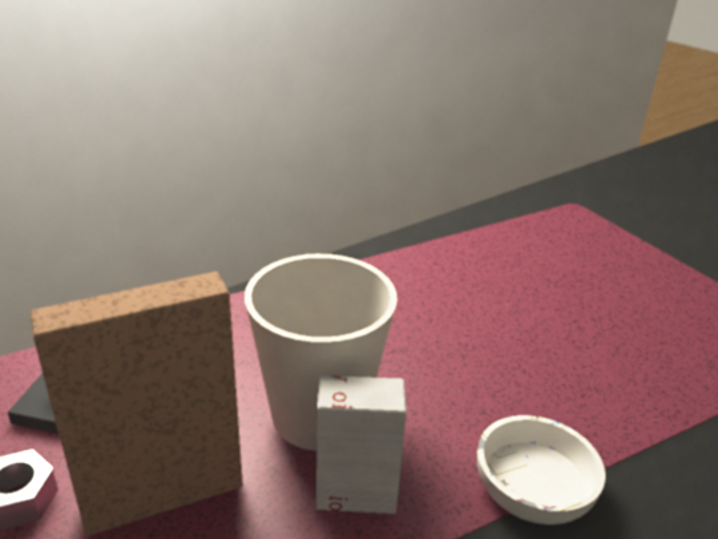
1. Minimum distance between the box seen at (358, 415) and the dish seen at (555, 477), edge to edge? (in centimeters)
4 cm.
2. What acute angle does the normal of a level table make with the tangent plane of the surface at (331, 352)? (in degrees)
8°.
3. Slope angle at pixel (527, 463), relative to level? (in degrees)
0°.
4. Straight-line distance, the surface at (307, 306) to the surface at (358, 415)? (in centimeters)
10 cm.
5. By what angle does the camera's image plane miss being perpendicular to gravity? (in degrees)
57°.
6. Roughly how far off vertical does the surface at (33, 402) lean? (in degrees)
90°.
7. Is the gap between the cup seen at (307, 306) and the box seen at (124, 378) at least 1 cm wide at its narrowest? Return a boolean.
True
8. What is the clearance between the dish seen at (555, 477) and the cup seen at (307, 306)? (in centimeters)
6 cm.
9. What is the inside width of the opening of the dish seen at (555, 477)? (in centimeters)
6 cm.
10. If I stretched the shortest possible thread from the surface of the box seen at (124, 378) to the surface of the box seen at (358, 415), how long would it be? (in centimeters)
4 cm.
